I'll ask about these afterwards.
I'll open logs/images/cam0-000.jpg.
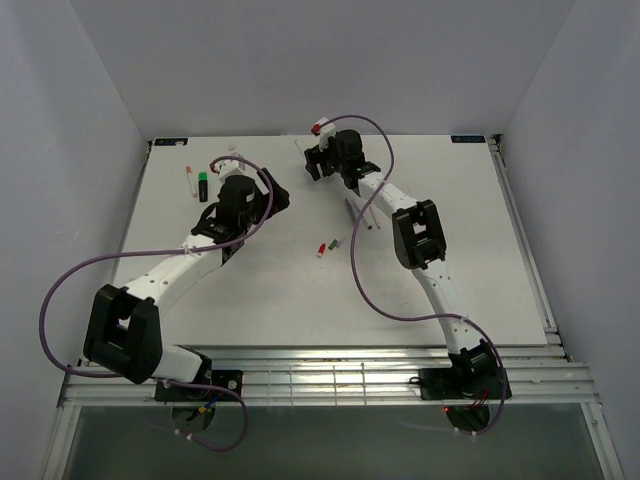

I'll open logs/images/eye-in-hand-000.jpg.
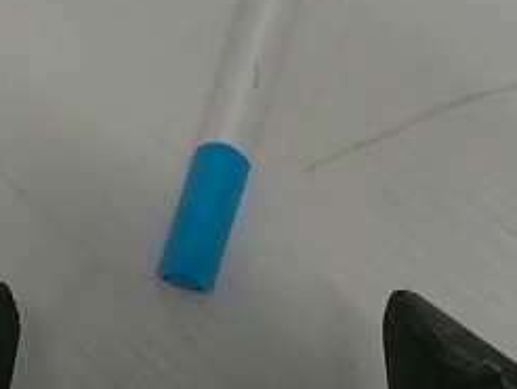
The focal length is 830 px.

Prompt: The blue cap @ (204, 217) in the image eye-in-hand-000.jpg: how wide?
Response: 1.3 centimetres

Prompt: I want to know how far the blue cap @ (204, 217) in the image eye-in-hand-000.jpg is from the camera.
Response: 17.5 centimetres

